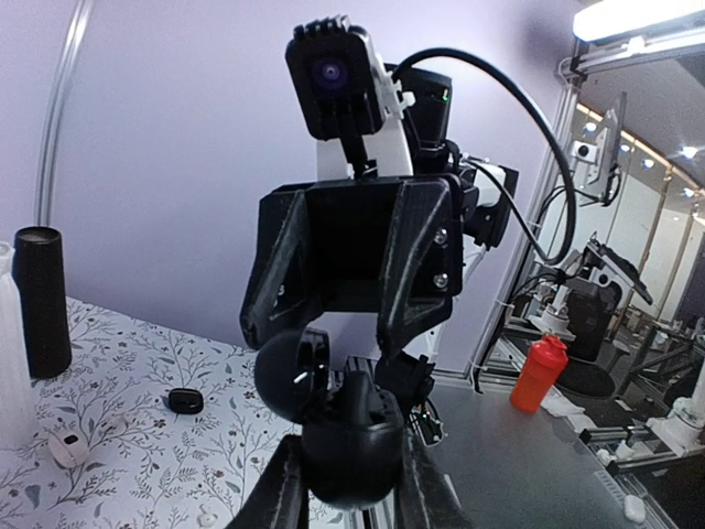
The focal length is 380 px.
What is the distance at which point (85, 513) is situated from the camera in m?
0.264

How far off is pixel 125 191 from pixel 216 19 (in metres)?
0.376

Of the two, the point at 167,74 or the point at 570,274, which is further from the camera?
the point at 570,274

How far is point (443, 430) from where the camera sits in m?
0.604

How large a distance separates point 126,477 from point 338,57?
465 millimetres

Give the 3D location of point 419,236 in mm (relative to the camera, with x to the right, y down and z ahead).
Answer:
(26, -9, 138)

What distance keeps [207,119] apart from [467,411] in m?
0.748

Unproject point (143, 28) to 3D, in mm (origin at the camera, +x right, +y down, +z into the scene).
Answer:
(-400, -451, 561)

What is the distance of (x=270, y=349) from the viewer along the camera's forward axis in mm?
85

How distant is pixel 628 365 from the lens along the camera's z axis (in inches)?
101.36

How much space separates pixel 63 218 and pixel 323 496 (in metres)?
0.855

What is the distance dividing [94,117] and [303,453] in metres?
0.797

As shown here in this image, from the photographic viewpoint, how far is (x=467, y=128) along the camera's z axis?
66.6cm

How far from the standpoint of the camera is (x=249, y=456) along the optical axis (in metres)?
0.440

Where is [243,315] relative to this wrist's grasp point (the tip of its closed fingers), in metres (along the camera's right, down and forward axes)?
(-0.036, -0.033, 0.029)

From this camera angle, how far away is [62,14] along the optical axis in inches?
18.98

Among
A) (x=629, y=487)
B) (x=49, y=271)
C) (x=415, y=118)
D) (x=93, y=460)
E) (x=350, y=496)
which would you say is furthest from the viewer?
(x=629, y=487)

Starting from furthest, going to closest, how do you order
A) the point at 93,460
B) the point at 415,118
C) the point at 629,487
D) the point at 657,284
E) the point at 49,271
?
the point at 657,284 > the point at 629,487 > the point at 49,271 > the point at 93,460 > the point at 415,118

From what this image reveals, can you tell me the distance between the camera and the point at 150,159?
63.5cm

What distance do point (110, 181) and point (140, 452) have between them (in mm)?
522

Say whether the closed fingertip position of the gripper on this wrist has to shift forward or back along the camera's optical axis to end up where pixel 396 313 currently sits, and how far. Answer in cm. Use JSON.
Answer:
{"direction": "forward", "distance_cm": 2.3}

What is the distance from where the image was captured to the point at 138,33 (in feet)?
1.848

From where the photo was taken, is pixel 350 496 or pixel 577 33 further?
pixel 577 33

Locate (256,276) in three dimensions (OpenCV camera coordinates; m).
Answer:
(-0.034, 0.006, 0.136)

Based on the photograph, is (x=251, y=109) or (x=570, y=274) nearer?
(x=251, y=109)

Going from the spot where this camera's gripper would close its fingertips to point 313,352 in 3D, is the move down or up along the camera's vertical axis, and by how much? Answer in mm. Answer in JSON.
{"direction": "up", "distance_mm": 29}

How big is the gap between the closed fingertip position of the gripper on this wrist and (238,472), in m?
0.407
